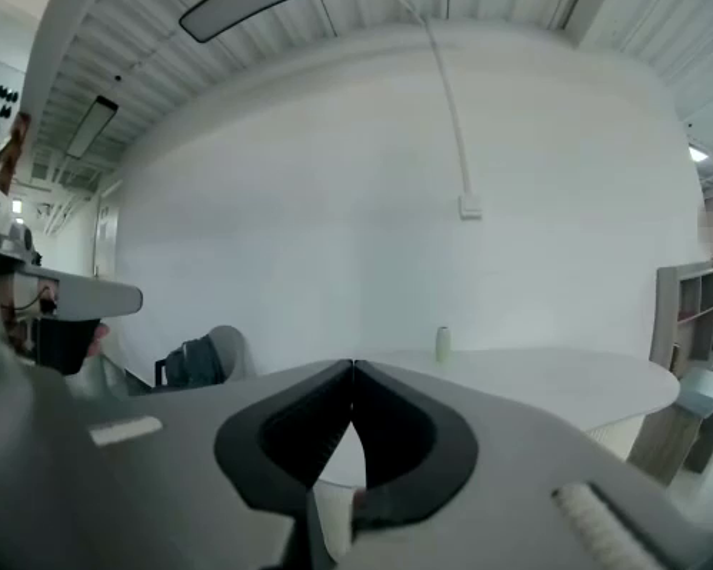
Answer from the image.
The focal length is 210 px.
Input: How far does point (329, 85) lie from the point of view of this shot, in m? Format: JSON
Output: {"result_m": 0.844}
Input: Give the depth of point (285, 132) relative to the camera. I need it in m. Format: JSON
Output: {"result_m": 0.920}
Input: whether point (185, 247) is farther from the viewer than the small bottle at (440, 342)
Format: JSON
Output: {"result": true}
